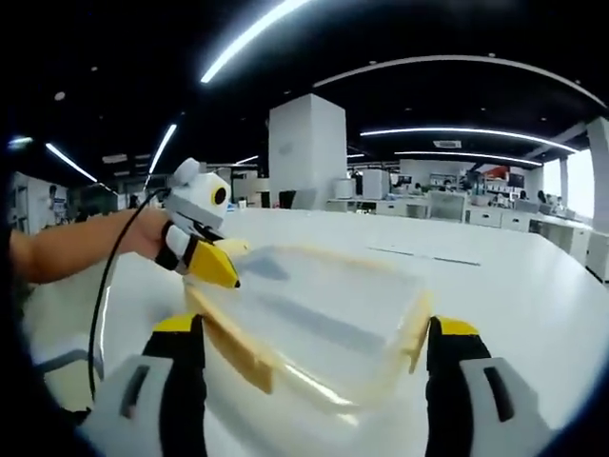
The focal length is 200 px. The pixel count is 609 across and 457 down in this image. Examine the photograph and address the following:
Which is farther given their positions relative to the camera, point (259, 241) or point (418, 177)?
point (418, 177)

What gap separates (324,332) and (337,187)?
275.6cm

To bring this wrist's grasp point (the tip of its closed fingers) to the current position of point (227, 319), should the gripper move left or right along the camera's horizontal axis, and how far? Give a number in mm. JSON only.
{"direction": "left", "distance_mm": 64}

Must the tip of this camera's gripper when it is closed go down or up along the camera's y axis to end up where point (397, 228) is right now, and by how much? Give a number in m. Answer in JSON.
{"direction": "up", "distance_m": 0.073}

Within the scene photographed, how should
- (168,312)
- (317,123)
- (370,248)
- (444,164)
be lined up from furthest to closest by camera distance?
(444,164) → (317,123) → (370,248) → (168,312)

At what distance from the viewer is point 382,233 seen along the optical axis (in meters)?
0.676

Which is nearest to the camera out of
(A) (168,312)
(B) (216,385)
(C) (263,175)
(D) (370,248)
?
(B) (216,385)

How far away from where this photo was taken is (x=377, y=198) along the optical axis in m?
2.473

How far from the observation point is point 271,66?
2016mm

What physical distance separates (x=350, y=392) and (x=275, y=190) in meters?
3.621

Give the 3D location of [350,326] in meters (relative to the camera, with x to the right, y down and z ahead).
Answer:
(0.041, 0.109, 0.213)

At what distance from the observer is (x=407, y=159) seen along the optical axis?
199.78 inches

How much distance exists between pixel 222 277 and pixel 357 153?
233.25 inches

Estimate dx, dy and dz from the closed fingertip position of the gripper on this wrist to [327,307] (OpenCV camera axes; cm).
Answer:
(0.5, 4.5, 12.5)

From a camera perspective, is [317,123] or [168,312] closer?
[168,312]

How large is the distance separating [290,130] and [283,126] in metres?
0.226

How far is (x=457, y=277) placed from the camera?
300 mm

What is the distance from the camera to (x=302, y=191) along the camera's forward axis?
6.585ft

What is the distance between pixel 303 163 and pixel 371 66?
185.2 centimetres

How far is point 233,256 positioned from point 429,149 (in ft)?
20.489

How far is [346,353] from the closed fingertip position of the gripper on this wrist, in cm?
7.7

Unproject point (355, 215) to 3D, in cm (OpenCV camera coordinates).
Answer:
(22.7, -9.5, 113.4)

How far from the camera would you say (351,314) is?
0.771 feet

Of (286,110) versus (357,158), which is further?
(357,158)

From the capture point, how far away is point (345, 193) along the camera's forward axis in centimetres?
279.7

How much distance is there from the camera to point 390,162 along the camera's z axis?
5.253m

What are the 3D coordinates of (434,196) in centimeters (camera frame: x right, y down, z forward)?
(128.3, -38.6, 188.1)
